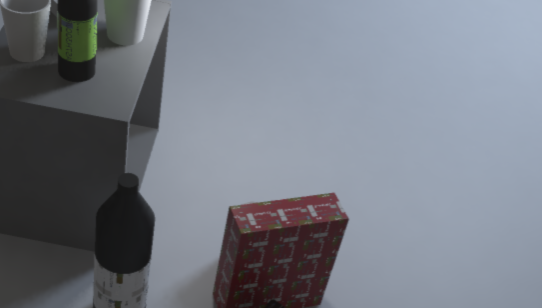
In camera coordinates, the bottle at x=122, y=258 has a depth of 1.2 m.
The cup at x=127, y=5 lies at roughly 1.3 m from the camera.
The spot at x=245, y=266 lies at roughly 1.3 m from the camera.
Between the spot at x=400, y=272 and the spot at x=0, y=163, the nearer to the camera turns out to be the spot at x=0, y=163.
The direct distance between the spot at x=150, y=108 and the cup at x=127, y=5 works out to 0.4 m.
